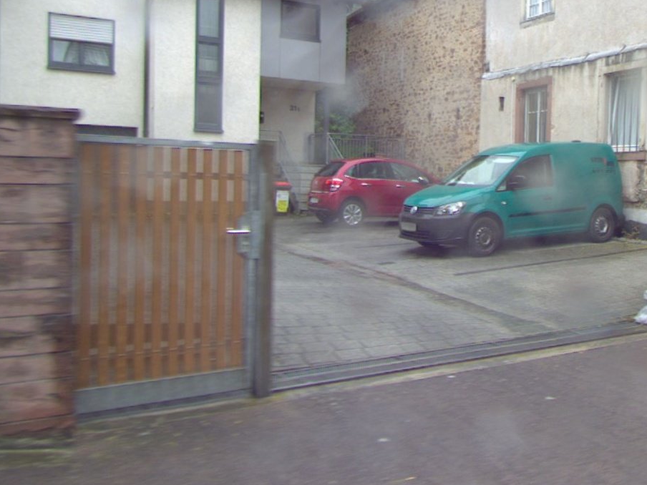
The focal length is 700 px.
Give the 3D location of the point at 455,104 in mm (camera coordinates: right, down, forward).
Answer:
(3541, -3572, 18424)

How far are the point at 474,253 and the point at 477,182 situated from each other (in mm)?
1170

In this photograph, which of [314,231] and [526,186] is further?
[314,231]

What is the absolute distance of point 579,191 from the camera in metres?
11.8

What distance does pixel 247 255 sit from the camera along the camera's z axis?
4624 mm

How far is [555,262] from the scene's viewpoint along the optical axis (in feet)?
31.8

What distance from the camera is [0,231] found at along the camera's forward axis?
377cm

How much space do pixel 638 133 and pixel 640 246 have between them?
2.50m

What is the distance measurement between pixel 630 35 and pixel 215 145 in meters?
10.6

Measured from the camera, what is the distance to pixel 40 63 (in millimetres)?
17598

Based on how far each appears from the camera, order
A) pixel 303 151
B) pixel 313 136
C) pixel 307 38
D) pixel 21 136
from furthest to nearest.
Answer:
pixel 313 136
pixel 303 151
pixel 307 38
pixel 21 136

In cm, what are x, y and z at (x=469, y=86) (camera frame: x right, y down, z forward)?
(379, -391, 1778)

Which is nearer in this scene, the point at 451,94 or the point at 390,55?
the point at 451,94

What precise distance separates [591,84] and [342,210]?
591cm

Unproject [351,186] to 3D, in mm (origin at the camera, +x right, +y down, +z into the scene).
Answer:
(644, -1211, 15700)

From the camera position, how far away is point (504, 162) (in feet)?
37.8

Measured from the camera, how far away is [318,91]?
25013 mm

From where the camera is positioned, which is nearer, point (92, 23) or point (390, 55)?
point (92, 23)

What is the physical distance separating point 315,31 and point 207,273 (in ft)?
52.8

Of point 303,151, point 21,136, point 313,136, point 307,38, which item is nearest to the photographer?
point 21,136

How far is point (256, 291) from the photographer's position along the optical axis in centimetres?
467

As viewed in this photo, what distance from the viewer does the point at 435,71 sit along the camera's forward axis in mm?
19544

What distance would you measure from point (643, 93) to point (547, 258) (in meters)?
4.19
